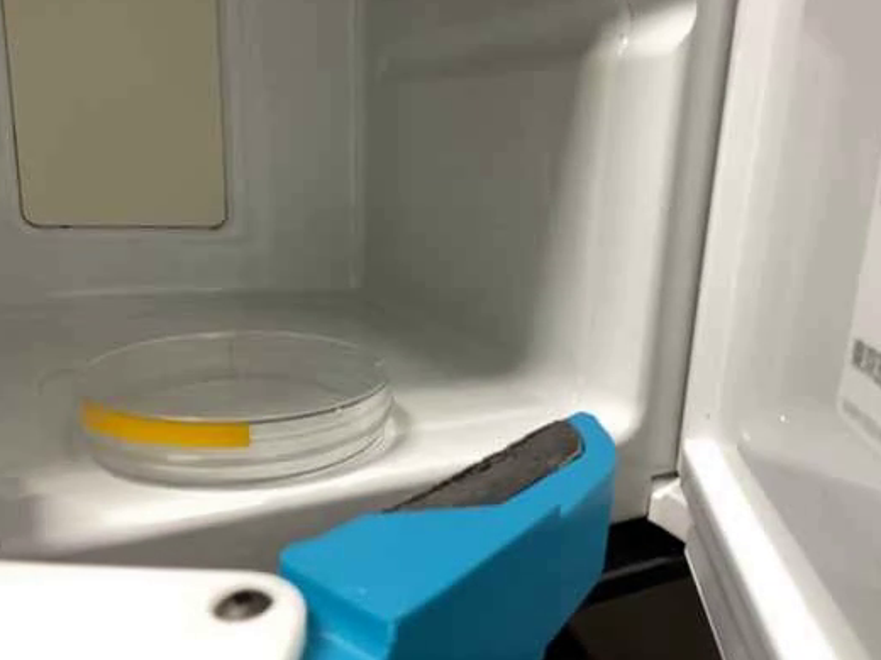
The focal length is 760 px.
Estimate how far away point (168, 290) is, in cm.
41.6
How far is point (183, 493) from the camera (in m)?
0.191
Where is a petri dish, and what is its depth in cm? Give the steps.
Pixel: (297, 425)
Edges: (81, 413), (390, 403)
Apparent span = sqrt((390 - 81)^2 + (413 - 403)^2) = 309 px
Real span: about 8.2 cm
Distance = focal length * real span / apparent span = 760 * 8.2 / 309 = 20.2 cm
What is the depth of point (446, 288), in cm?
36.5
